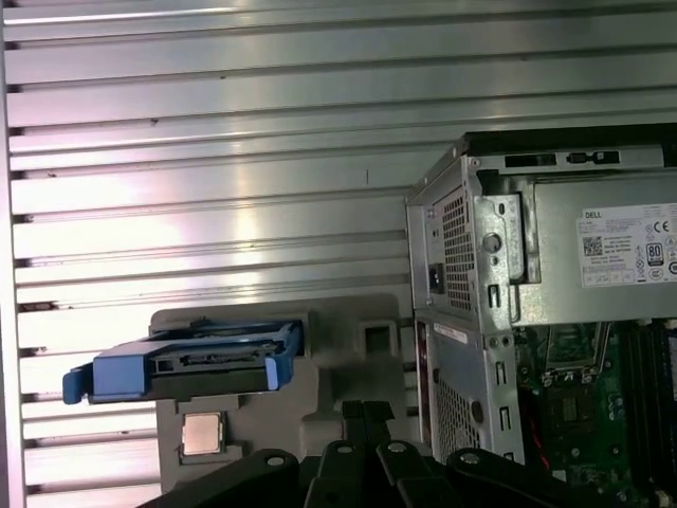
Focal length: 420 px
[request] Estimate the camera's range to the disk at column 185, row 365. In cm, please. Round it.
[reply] 22 centimetres
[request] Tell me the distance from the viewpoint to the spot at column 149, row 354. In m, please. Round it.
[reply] 0.22 metres
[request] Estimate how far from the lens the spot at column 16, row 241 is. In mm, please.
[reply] 374 millimetres
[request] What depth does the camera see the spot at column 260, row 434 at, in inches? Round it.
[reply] 14 inches
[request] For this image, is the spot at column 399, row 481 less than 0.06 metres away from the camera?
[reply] no
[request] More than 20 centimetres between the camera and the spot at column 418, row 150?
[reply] yes
